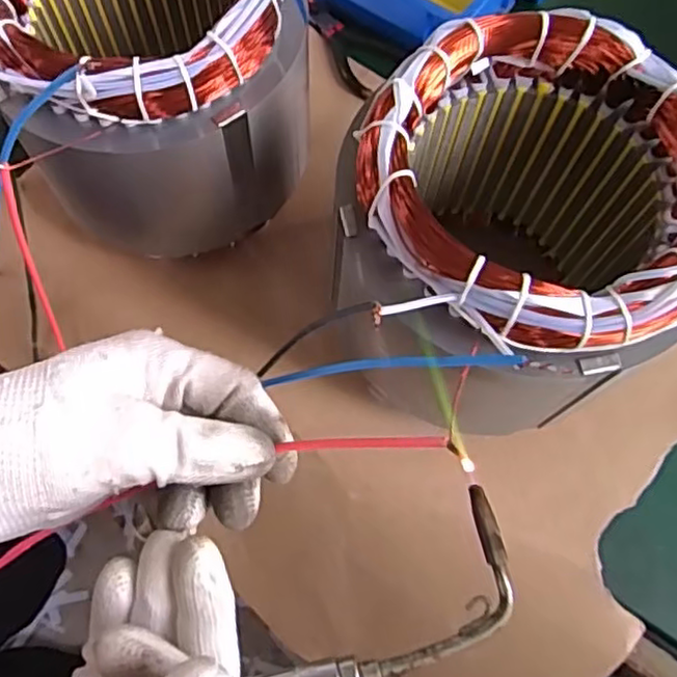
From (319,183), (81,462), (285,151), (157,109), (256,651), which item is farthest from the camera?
(256,651)

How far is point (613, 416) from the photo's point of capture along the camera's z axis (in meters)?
0.382

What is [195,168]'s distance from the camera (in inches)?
12.01

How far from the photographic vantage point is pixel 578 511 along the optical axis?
36.4 cm

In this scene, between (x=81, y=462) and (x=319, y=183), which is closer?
(x=81, y=462)

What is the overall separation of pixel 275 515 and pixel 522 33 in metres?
0.273

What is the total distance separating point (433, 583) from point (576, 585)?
0.226 ft

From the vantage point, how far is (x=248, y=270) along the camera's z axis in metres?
0.411

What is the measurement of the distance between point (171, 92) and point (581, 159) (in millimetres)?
181

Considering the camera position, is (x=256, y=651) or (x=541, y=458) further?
(x=256, y=651)

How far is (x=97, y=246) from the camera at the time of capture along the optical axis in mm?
413

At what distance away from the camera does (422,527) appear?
0.367 m

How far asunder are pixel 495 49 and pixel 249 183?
5.21 inches

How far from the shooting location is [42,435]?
0.213 meters

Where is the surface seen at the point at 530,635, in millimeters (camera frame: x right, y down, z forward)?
(93, 144, 361)

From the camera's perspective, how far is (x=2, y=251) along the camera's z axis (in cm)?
43.4

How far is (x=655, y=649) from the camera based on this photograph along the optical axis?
35.7 centimetres

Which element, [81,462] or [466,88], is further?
[466,88]

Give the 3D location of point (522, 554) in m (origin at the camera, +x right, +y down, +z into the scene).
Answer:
(0.091, 0.106, 0.360)

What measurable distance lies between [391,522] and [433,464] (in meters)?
0.037

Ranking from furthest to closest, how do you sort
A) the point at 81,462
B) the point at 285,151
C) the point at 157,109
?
the point at 285,151, the point at 157,109, the point at 81,462

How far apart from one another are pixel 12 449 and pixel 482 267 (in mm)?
160

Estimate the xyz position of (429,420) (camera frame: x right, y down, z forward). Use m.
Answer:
(0.047, 0.041, 0.370)
